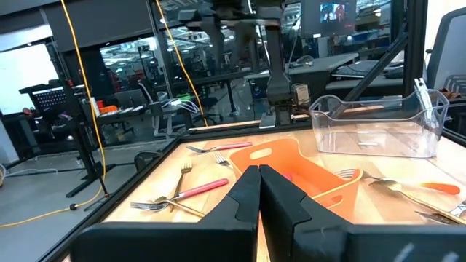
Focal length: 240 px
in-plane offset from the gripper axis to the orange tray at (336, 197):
11 centimetres right / 11 centimetres down.
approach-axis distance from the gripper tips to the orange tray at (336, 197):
14 centimetres.
